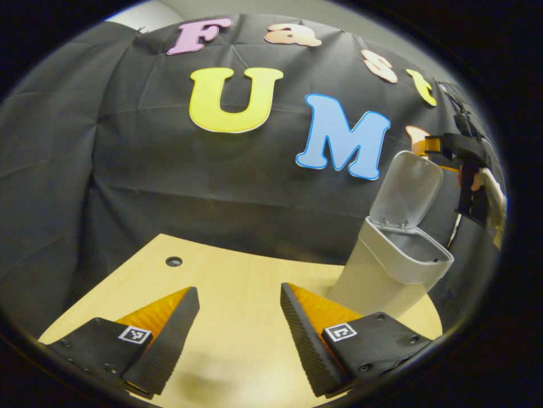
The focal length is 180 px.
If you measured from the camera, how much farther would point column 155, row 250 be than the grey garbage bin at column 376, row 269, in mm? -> About 243 mm.
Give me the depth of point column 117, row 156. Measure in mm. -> About 551 mm.
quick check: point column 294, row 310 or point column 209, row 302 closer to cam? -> Point column 294, row 310.
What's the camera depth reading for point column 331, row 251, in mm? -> About 708 mm.
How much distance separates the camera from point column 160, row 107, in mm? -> About 521 mm.
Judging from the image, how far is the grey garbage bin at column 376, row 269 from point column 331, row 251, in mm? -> About 425 mm.
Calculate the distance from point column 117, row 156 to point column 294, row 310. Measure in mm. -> About 873 mm.
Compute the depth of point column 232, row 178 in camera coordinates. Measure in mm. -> About 632 mm.
